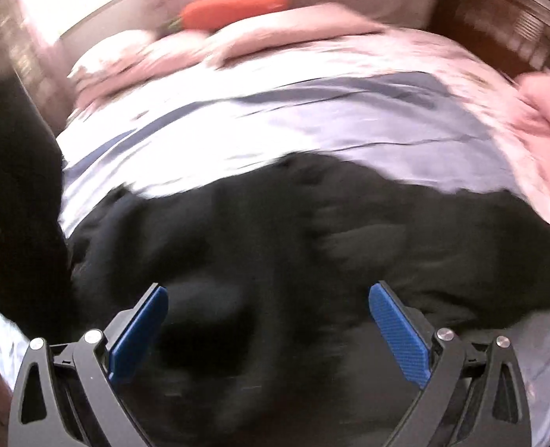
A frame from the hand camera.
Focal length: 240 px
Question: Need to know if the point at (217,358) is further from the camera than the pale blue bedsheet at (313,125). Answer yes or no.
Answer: No

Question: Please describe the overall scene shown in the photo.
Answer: A bed is covered with pink patterned bedding and a pale bluish-grey cloth, with pink pillows and an orange-red cushion at the far end. A large black garment or piece of fabric is spread across the bed in the foreground. Two open gripper fingers with blue pads are visible at the bottom of the view.

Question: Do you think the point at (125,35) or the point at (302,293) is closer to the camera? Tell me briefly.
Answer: The closer one is the point at (302,293).

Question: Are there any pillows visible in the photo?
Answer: Yes, there are.

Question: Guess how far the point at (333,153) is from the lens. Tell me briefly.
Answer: That's 383 mm.

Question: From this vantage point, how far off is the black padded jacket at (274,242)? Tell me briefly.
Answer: 247 mm.

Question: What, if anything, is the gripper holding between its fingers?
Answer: It does not appear to be gripping anything.

